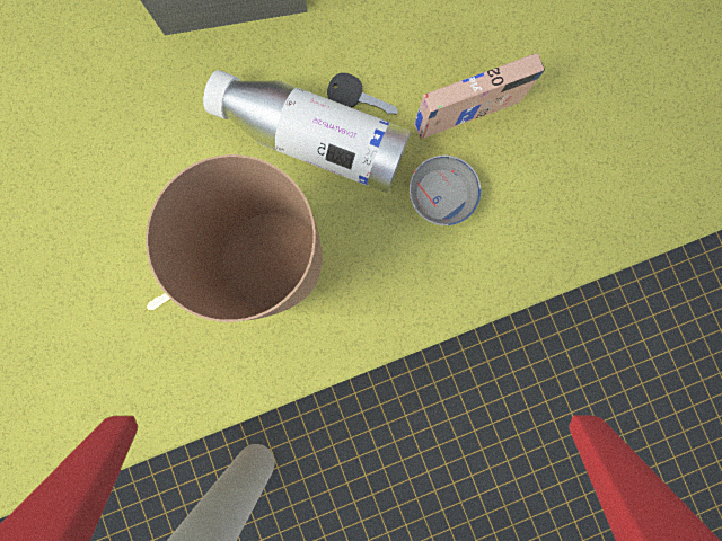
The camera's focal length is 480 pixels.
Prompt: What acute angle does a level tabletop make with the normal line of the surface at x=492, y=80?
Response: 89°.

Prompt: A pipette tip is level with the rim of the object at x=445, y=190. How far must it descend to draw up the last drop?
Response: 1.3cm.

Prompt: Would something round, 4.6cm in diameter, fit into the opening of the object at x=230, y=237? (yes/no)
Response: Yes.

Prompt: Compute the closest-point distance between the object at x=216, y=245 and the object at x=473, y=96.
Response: 10.3cm.

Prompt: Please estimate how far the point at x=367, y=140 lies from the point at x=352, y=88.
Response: 7.0cm.

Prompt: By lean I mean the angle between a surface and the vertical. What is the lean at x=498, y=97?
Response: 0°.

